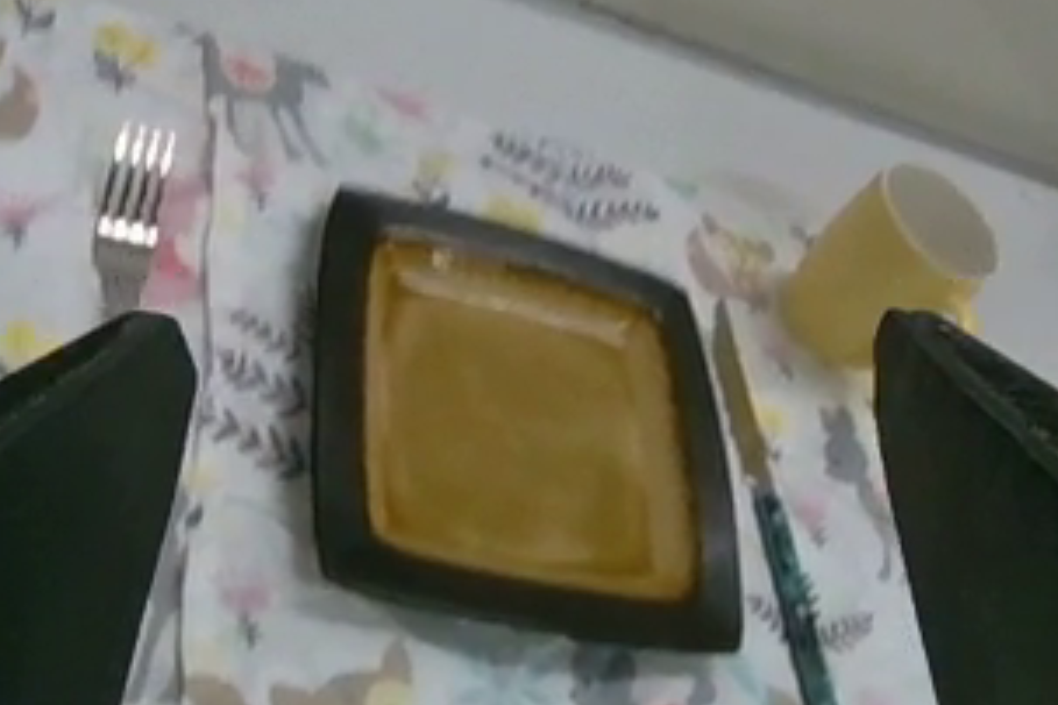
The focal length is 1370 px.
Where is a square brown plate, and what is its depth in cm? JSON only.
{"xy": [515, 427], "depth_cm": 59.7}
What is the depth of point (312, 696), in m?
0.477
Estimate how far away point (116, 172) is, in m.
0.571
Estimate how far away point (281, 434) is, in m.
0.537
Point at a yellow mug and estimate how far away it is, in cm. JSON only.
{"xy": [909, 239], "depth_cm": 68.3}
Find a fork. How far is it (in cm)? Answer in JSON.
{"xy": [127, 221], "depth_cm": 55.9}
